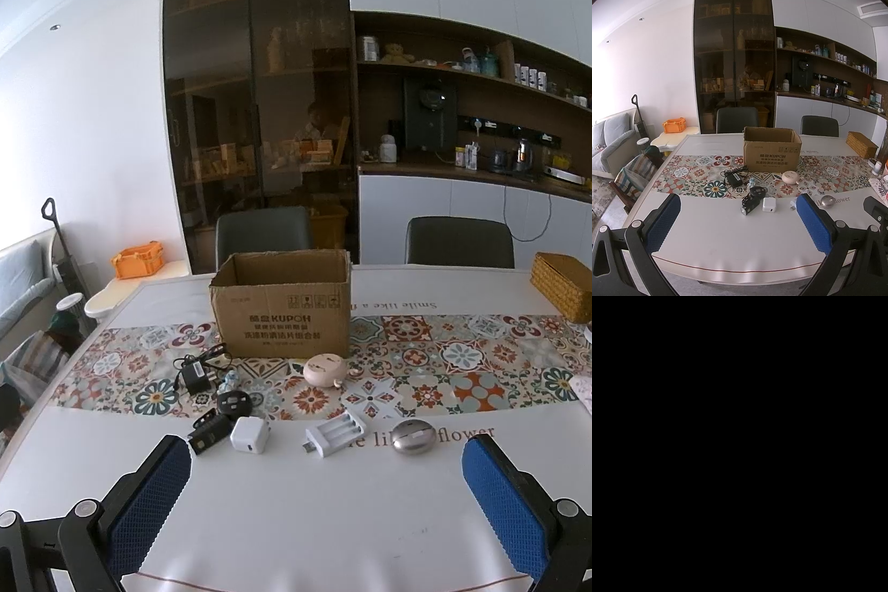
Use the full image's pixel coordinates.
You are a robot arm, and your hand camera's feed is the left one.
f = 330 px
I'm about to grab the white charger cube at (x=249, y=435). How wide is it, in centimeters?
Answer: approximately 4.9 centimeters
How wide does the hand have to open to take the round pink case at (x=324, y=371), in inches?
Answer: approximately 2.7 inches
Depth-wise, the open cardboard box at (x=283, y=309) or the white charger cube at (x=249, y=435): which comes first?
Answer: the white charger cube
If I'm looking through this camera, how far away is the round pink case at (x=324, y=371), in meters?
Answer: approximately 0.512 meters
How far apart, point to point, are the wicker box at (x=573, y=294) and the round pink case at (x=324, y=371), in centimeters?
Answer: approximately 64.6 centimeters
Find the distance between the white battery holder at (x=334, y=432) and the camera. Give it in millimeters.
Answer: approximately 449 millimeters
